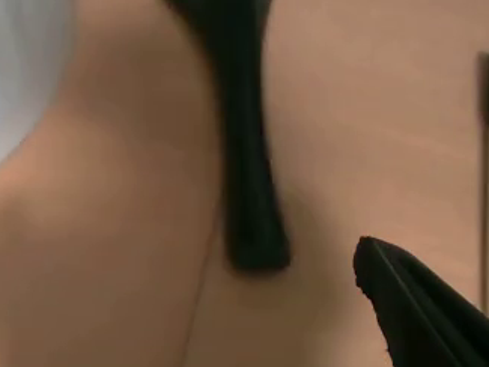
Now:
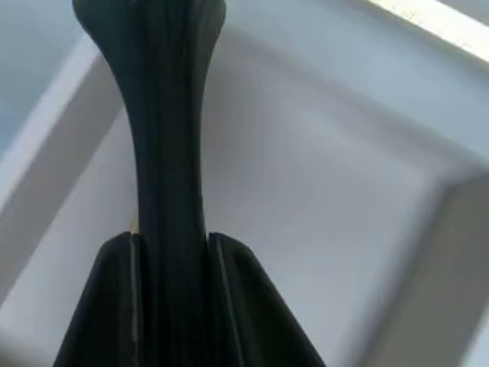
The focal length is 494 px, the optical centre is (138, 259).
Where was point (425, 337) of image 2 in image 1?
out of view
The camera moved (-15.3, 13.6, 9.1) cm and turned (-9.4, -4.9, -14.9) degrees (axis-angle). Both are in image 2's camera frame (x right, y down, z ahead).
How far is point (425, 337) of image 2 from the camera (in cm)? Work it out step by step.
Same point in image 1: out of view, so can't triangulate
Depth by eye ≈ 37.4 cm
